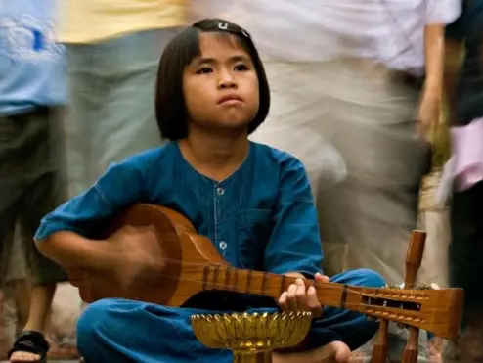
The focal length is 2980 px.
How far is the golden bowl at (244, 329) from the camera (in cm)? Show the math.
Opposite edges: (192, 329), (311, 325)
Physical size ≈ 18.3 cm
Apparent size = √((311 - 192)² + (329 - 325)²) = 119 px
Distance = focal length · physical size / apparent size = 2980 · 18.3 / 119 = 458.3 cm
